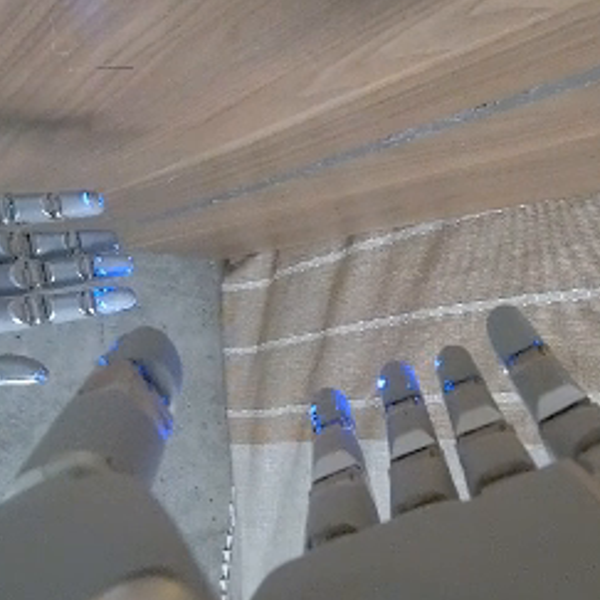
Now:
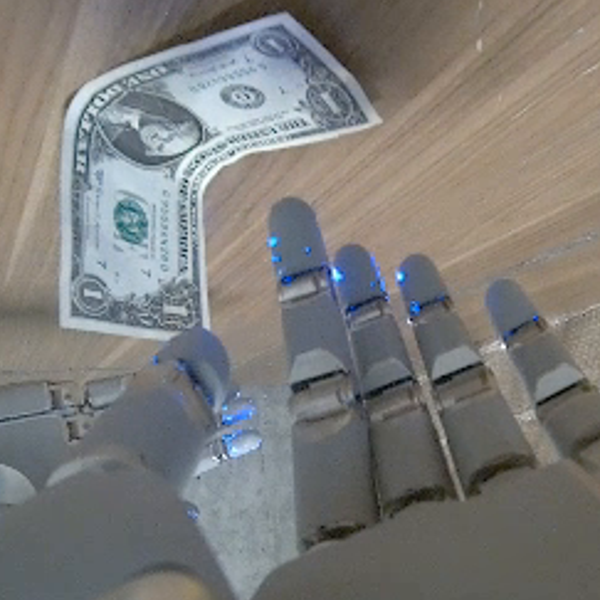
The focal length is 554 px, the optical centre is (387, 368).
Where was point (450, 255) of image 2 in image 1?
[299, 104]
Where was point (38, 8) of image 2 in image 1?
out of view
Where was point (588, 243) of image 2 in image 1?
[458, 127]
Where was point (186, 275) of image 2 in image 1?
out of view
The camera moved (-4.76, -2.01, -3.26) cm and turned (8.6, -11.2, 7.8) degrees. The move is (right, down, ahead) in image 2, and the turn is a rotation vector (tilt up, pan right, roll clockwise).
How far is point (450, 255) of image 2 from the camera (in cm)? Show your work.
Match in image 1: (299, 104)
Lens distortion: small, but non-square pixels can throw off triangulation
Depth by eye ≈ 42.1 cm
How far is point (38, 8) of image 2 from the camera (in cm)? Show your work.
Match in image 1: out of view, so can't triangulate
Depth by eye ≈ 15.3 cm
